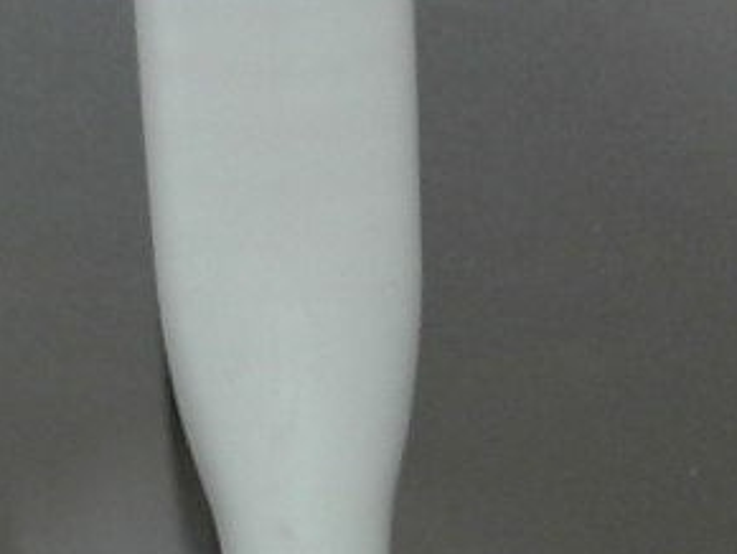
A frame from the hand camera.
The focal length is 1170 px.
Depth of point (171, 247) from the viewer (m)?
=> 0.182
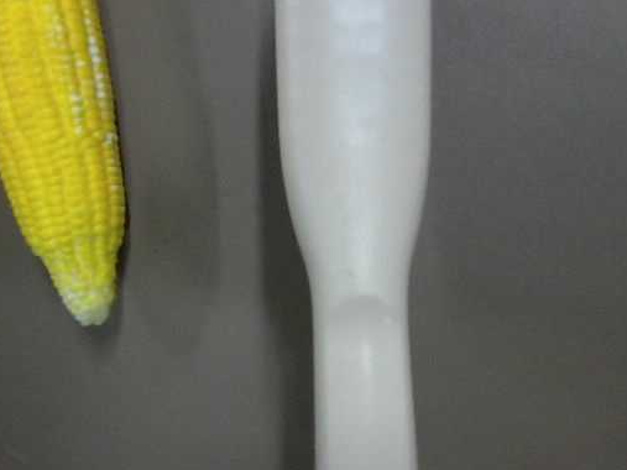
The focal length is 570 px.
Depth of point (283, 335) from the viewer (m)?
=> 0.250
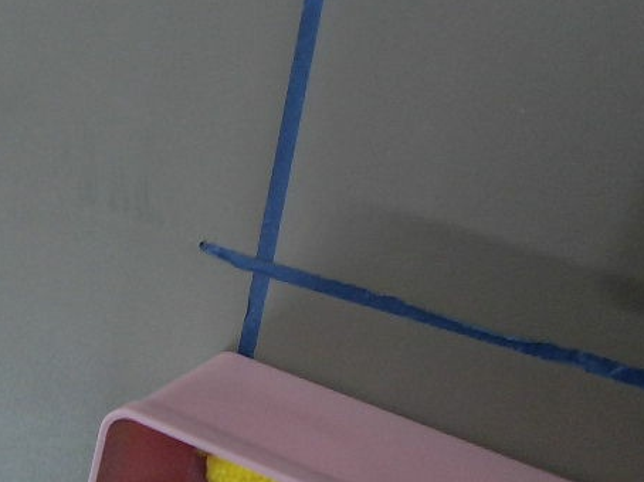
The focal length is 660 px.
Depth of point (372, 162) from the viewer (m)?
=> 0.330
